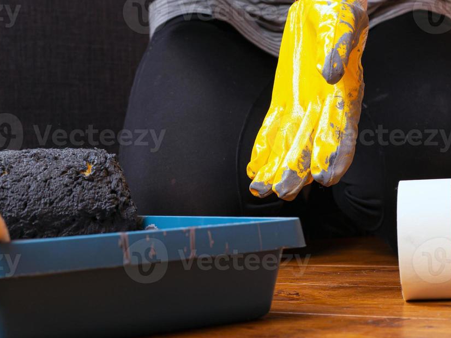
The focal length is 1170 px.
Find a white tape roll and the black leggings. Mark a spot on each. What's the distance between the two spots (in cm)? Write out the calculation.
White tape roll: pixel (428, 239), depth ≈ 101.5 cm
Black leggings: pixel (389, 149), depth ≈ 136.9 cm
Difference in the image plane ≈ 8.4 cm
Depth difference = 136.9 − 101.5 = 35.4 cm
Distance = √(difference in the image plane² + depth difference²) = √(8.4² + 35.4²) = 36.4 cm
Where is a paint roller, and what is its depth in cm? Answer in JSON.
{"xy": [5, 189], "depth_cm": 95.6}
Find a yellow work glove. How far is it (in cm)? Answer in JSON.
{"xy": [314, 87], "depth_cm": 110.0}
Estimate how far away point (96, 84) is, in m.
1.81
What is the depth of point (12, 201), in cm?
95.3
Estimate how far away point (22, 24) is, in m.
1.70
